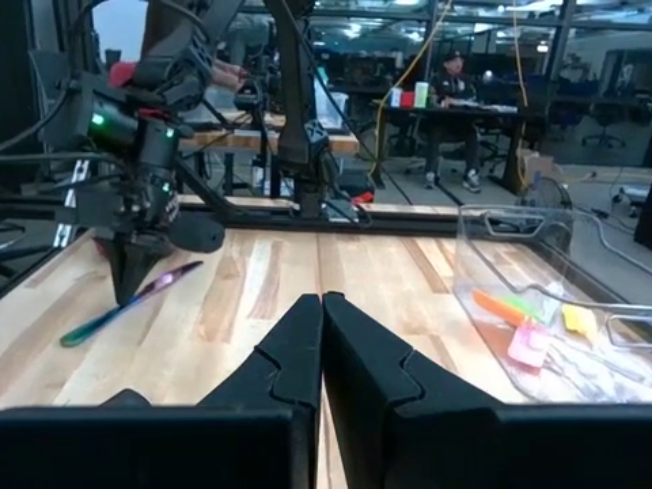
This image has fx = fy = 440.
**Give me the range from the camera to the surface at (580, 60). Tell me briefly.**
The camera sees the surface at (580, 60) at a depth of 160.8 in.

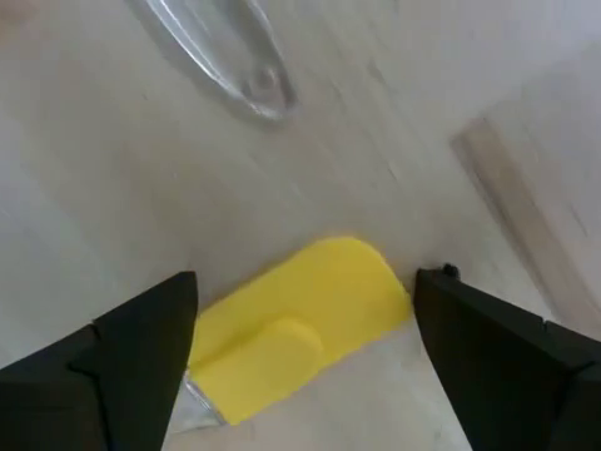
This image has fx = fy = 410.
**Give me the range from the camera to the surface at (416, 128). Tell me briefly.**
The camera sees the surface at (416, 128) at a depth of 3.5 in.

